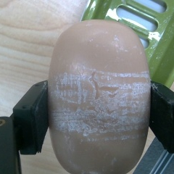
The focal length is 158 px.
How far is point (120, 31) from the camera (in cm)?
6.8
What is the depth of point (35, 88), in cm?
7.9
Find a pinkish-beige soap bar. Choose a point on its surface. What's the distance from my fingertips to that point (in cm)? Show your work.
Where the fingertips would meet: at (100, 96), depth ~ 11.2 cm
Pinkish-beige soap bar: at (98, 94), depth ~ 6.7 cm
Ahead = object depth - fingertip depth = 6.7 - 11.2 = -4.5 cm
Right of the fingertips ~ -0.5 cm
Down from the fingertips ~ -0.3 cm
Distance = sqrt(ahead**2 + right**2 + down**2) = sqrt((-4.5)**2 + (-0.5)**2 + (-0.3)**2) = 4.5 cm
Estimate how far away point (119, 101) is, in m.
0.069
